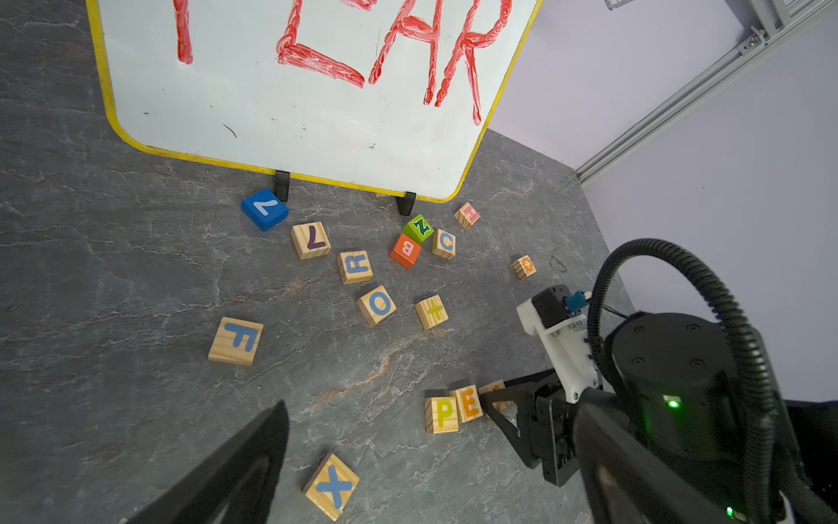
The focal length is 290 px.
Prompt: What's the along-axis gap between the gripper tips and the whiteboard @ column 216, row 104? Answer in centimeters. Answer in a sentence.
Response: The forward distance from the fingertips along the approach axis to the whiteboard @ column 216, row 104 is 22.2 cm.

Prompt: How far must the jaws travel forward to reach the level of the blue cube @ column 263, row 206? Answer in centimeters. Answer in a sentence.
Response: In the gripper's forward direction, the gap from the tips to the blue cube @ column 263, row 206 measures 21.8 cm.

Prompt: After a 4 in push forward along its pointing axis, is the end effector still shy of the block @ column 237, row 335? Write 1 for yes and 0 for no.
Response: 1

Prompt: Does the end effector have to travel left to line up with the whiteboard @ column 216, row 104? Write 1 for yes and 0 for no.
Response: 1

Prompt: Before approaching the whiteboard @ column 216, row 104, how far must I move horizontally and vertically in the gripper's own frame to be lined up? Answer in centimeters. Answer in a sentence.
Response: The in-plane displacement from the gripper axis to the whiteboard @ column 216, row 104 amounts to 17.8 cm left and 8.4 cm up.

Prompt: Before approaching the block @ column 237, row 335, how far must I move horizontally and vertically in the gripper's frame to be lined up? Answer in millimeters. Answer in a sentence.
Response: The alignment correction needed for the block @ column 237, row 335 in the tool frame is 148 mm left and 70 mm down.

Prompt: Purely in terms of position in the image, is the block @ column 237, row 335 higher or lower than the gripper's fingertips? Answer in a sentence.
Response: In the image, the block @ column 237, row 335 appears higher than the gripper's fingertips.

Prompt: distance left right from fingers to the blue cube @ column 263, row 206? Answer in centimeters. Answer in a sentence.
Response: The left/right gap between the gripper fingers and the blue cube @ column 263, row 206 measures 15.6 cm left.

